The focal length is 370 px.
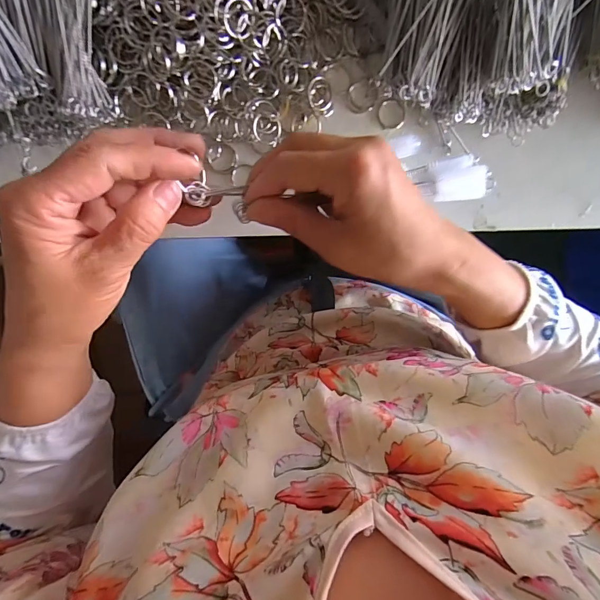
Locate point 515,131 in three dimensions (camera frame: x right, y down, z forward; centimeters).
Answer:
(19.2, -15.0, 33.0)

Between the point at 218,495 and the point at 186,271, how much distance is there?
9.84 inches

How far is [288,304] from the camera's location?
36.7 centimetres

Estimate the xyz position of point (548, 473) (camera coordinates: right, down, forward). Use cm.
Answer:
(11.5, 8.0, 17.2)

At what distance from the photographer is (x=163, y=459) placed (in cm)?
21.6

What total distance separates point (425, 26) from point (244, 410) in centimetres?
29.8

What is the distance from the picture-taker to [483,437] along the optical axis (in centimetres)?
18.6

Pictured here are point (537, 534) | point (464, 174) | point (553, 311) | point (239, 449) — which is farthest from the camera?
point (464, 174)

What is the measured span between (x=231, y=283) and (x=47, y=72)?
0.234m

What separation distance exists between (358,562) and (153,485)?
122 millimetres

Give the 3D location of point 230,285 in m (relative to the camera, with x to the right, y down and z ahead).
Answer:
(-0.078, -0.016, 0.417)

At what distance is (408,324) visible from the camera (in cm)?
31.1

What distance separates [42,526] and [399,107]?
0.421 meters

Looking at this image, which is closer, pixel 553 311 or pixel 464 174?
pixel 553 311

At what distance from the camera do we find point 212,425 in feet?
0.733

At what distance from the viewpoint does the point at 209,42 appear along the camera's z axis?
0.272 m

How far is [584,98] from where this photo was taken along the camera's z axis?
1.091 ft

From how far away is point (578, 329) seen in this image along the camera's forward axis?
24.3cm

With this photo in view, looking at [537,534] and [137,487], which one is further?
[137,487]

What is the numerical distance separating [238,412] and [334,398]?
5.8cm

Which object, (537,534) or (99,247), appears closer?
(537,534)

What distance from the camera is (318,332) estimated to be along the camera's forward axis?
1.038 ft

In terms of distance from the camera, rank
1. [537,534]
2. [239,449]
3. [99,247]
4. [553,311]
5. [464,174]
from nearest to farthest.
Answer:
[537,534] → [99,247] → [239,449] → [553,311] → [464,174]
